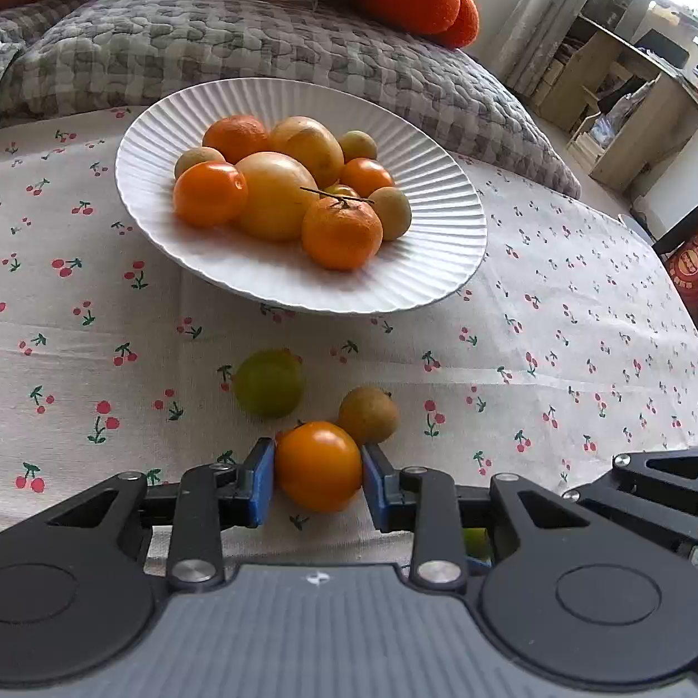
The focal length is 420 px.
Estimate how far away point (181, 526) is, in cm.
7.3
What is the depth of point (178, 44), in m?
0.238
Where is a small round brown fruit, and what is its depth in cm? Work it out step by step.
Pixel: (368, 414)
Opposite edges: (347, 395), (389, 436)
Size in pixels = √((389 - 347)² + (436 - 395)²) = 59 px
Actual size ≈ 2.4 cm
Depth = focal length · actual size / size in pixels = 420 · 2.4 / 59 = 17.1 cm
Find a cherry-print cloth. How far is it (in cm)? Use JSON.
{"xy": [52, 356], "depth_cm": 16.0}
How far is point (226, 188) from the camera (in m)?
0.167
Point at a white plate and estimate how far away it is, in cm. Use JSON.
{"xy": [414, 270], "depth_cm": 19.8}
